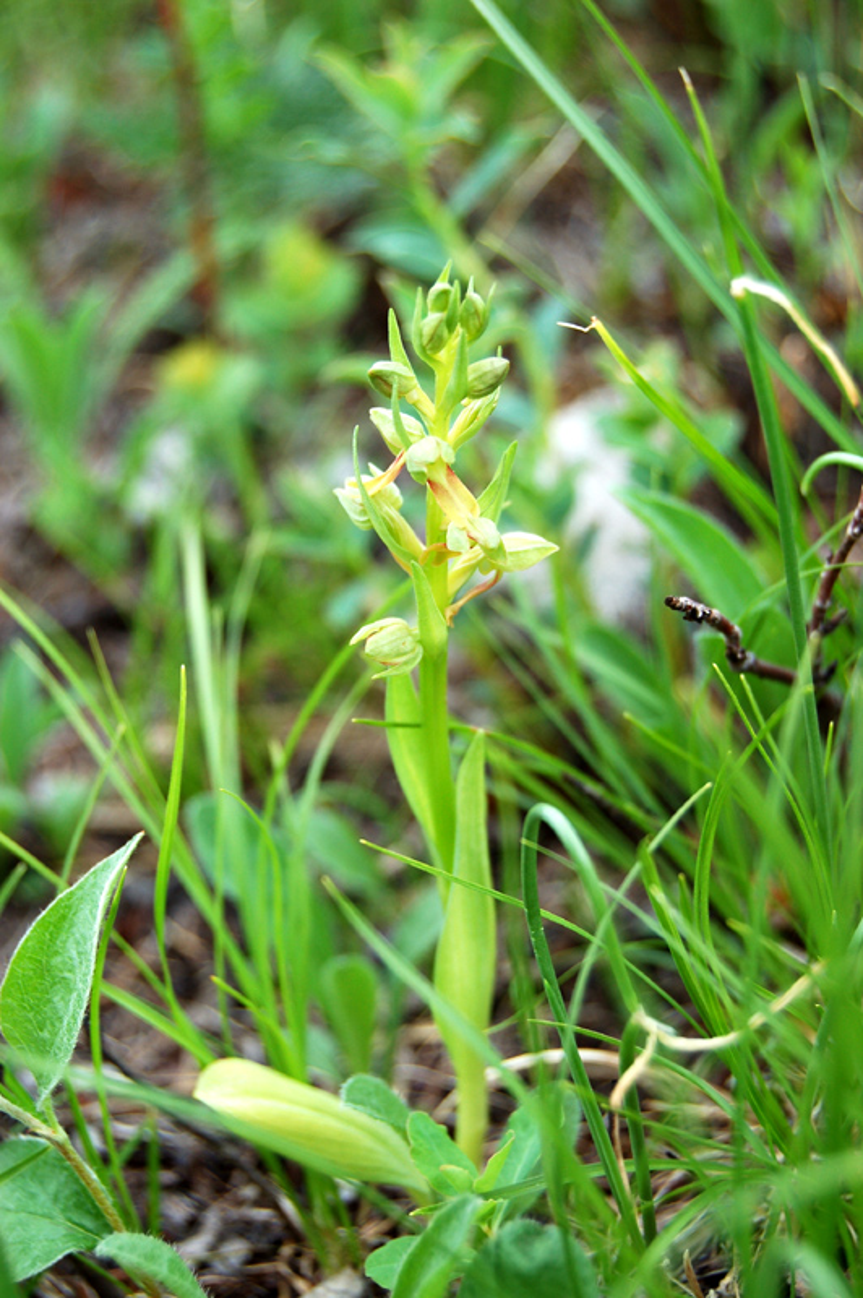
how far is the broad green leaf at (467, 948) from the green stem at (438, 716) in real life
approx. 3.3 centimeters

Depth estimate for the green stem at (438, 716), please.
approx. 19.4 centimeters

Say the depth of the dactylorhiza viridis specimen.
approx. 18.9 centimeters

